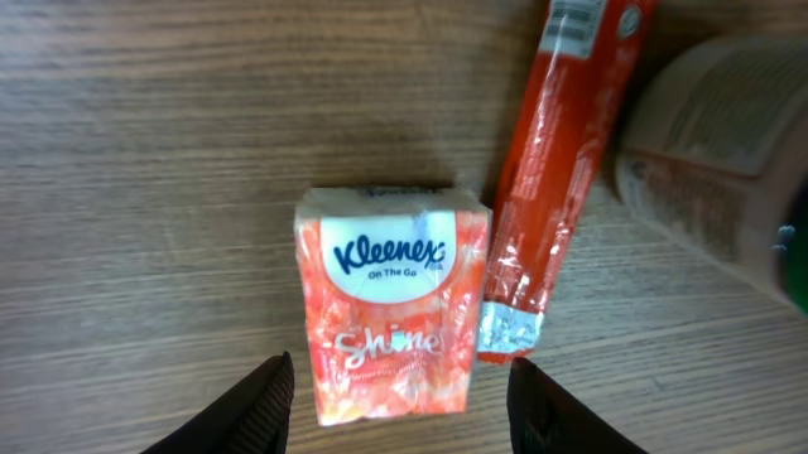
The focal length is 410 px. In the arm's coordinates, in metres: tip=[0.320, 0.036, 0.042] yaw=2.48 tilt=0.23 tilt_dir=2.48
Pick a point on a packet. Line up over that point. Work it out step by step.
Packet: at (392, 240)
Going straight down, the gripper lands at: (383, 323)
Gap right in the image ≈ 0.003 m
Gap up in the image ≈ 0.024 m
Image right, in the arm's axes = (cos(yaw), sin(yaw)) = (cos(2.48), sin(2.48)) = (-0.789, 0.614)
Image up, in the arm's axes = (-sin(yaw), cos(yaw)) = (-0.614, -0.789)
Move = gap right × image right + gap up × image up = 0.003 × (-0.789, 0.614) + 0.024 × (-0.614, -0.789) = (-0.017, -0.017) m
Goal = tip + move = (0.320, 0.036) + (-0.017, -0.017) = (0.303, 0.019) m
Distance to move = √((-0.017)² + (-0.017)²) = 0.024 m
Lined up to begin with (within 0.02 m)? 0.024 ≥ 0.02, so no
